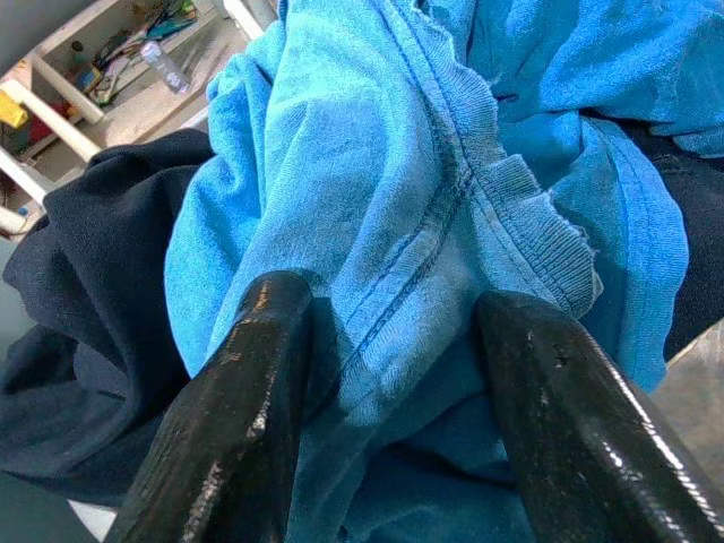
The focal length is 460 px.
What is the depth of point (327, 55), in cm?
13.3
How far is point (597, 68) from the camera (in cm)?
13.1
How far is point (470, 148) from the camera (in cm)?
11.3
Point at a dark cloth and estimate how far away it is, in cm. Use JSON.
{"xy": [692, 178], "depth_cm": 13.9}
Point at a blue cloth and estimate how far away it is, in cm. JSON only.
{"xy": [376, 125], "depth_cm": 11.4}
